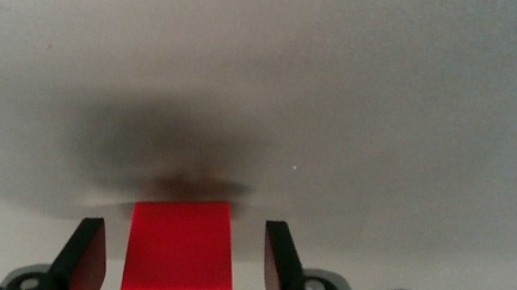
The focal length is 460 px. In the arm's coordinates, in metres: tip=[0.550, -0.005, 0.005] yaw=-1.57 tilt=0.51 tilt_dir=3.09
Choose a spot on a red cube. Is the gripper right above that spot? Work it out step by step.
Red cube: at (177, 284)
Spot straight below the gripper: (183, 262)
Gap right in the picture ~ 0.000 m
Gap up in the picture ~ 0.014 m, after correcting for the viewing angle (in raw pixels, the point is below the landing spot)
Picture right, in the arm's axes = (cos(yaw), sin(yaw)) = (cos(-1.57), sin(-1.57)) = (0.001, -1.000)
Picture up, in the arm's axes = (-sin(yaw), cos(yaw)) = (1.000, 0.001)
Move = gap right * picture right + gap up * picture up = 0.000 * (0.001, -1.000) + 0.014 * (1.000, 0.001) = (0.014, 0.000) m
New position = tip + move = (0.550, -0.005) + (0.014, 0.000) = (0.564, -0.005) m
Length of the move = sqrt(0.014**2 + 0.000**2) = 0.014 m
Lined up (within 0.02 m)? 0.014 < 0.02, so yes
